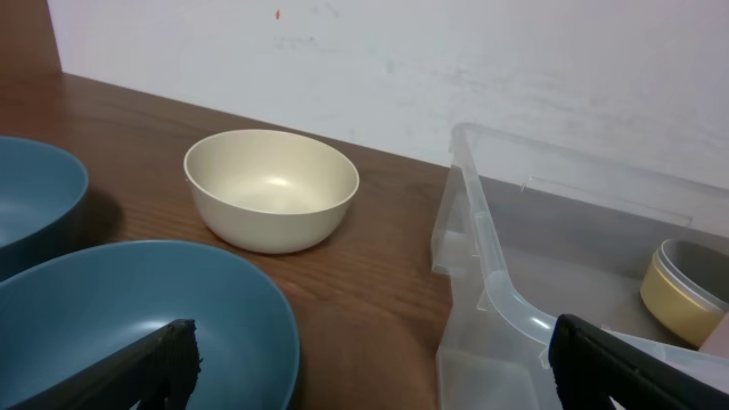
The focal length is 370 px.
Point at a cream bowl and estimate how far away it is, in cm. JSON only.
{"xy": [275, 182], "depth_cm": 43.8}
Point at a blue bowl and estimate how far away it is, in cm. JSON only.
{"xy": [103, 295], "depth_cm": 24.5}
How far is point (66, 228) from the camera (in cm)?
27.1
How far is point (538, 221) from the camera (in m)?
0.420
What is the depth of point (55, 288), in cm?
22.6
